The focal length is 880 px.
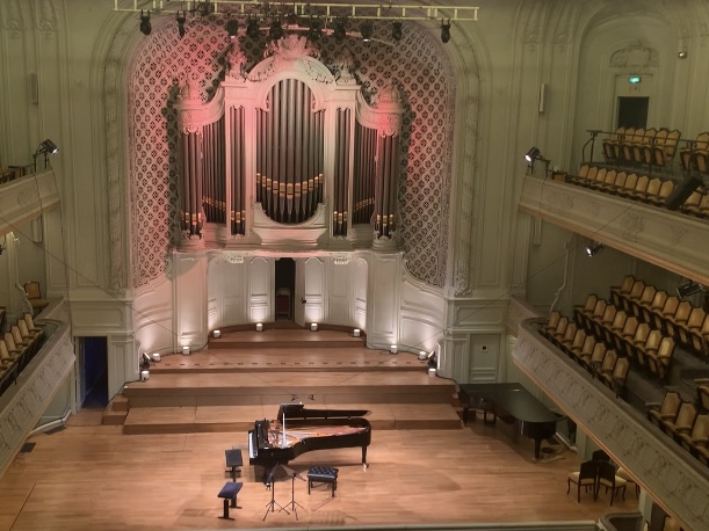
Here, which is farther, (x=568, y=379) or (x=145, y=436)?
(x=145, y=436)

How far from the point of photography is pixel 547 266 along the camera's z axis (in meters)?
14.5

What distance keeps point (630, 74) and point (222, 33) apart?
6537mm

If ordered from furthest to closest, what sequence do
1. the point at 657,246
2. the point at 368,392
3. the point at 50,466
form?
the point at 368,392 > the point at 50,466 > the point at 657,246

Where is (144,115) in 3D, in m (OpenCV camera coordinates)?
(-3.33, -2.38, 13.87)

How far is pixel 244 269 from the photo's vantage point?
1592 cm

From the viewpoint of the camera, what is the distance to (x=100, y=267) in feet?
44.8

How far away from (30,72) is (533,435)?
9.04 meters

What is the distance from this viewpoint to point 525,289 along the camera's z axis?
14566mm

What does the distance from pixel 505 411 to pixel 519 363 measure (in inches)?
31.6

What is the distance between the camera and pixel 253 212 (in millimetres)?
14973

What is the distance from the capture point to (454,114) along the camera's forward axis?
46.4 ft

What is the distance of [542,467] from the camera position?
12511mm

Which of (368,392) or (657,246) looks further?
(368,392)

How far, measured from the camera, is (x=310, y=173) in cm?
1490

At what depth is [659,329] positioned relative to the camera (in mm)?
11247

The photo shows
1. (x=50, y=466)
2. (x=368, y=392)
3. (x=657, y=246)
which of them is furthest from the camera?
(x=368, y=392)

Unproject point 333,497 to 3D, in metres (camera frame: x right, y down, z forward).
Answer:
(-0.27, 2.99, 11.32)

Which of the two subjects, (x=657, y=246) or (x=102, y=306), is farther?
(x=102, y=306)

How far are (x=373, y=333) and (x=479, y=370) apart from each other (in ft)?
6.59

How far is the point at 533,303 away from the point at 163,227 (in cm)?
626

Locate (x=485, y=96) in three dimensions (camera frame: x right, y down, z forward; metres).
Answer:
(2.04, -2.63, 13.84)

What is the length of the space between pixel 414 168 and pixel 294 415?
5.05 metres
